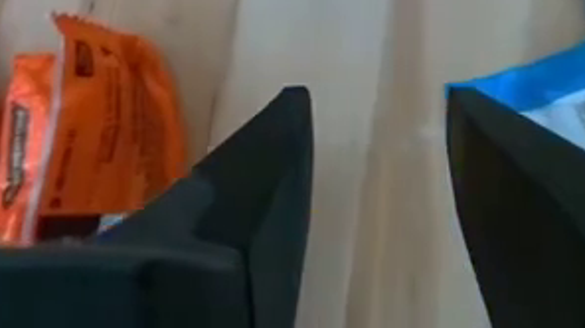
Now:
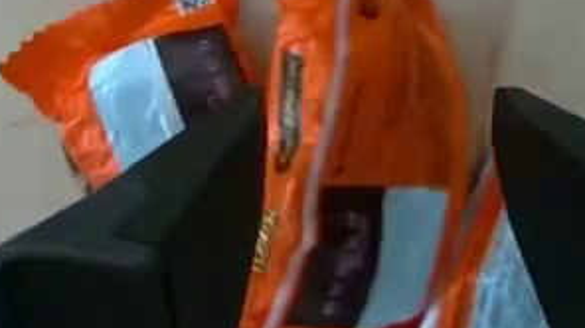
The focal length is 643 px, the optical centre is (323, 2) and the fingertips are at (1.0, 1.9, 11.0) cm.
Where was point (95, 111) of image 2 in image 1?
out of view
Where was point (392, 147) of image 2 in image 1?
[105, 181]
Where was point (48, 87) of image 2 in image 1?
out of view
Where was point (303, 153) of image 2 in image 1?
[25, 189]
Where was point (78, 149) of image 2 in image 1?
out of view
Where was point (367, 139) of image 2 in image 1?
[80, 176]
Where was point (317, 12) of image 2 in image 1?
[43, 72]
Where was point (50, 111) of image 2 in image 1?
out of view
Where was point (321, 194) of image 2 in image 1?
[37, 223]
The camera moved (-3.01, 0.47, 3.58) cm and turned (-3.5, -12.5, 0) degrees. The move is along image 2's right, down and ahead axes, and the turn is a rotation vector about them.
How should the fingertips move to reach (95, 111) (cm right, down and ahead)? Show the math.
In image 1: out of view, so can't triangulate
Depth by eye: about 12.9 cm
Right of the camera = (x - centre x) * depth / focal length = (95 - 323) * 12.9 / 643 = -4.6 cm
Down from the camera = (y - centre y) * depth / focal length = (111 - 2) * 12.9 / 643 = 2.2 cm
Offset = (right, down, depth) - fingertips = (-4.6, 2.2, 12.9) - (1.0, 1.9, 11.0) = (-5.6, 0.3, 1.9) cm
Would the fingertips close on that exact spot? no
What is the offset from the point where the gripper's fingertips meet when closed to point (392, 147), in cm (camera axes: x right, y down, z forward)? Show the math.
In image 1: (105, 181)
Lens distortion: small
With the camera's turn undone = (105, 181) rotated by (3.5, 12.5, 0) degrees = (255, 132)
Parallax in x = 255 - 392 = -137 px
Pixels from centre = 255 - 323 = -68 px
Depth = (focal length * move right - pixels from centre * move ahead) / parallax = (643 * (-3.01) - (-68) * 3.58) / (-137) = (-1935.43 - (-243.44)) / (-137) = -1691.99 / (-137) = 12.4 cm
Right of the camera = (x - centre x) * depth / focal length = (392 - 323) * 12.4 / 643 = 1.3 cm
Down from the camera = (y - centre y) * depth / focal length = (147 - 2) * 12.4 / 643 = 2.8 cm
Offset = (right, down, depth) - fingertips = (1.3, 2.8, 12.4) - (1.0, 1.9, 11.0) = (0.3, 0.9, 1.4) cm
Would the fingertips close on that exact spot? maybe
